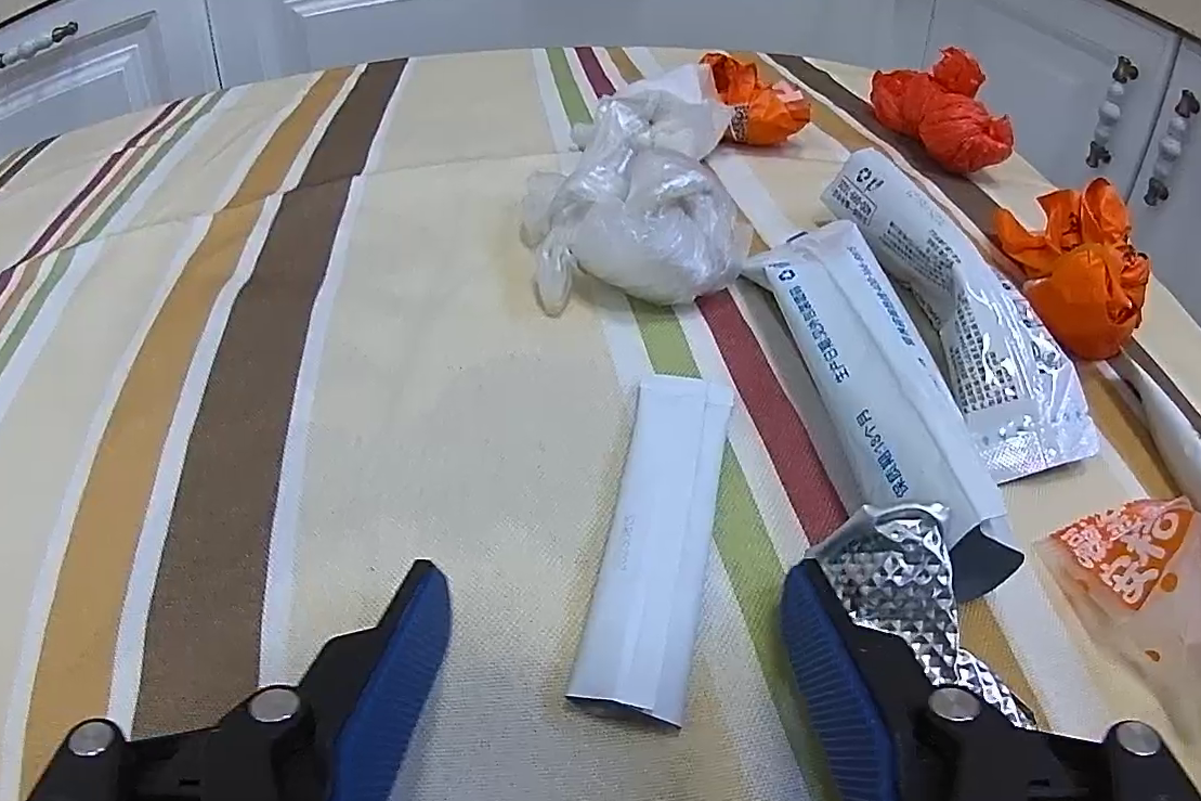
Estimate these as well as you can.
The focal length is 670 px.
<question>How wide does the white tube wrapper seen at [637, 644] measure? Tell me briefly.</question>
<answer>Somewhere near 2.0 centimeters.</answer>
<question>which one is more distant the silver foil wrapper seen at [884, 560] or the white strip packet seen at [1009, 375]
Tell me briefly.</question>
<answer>The white strip packet.</answer>
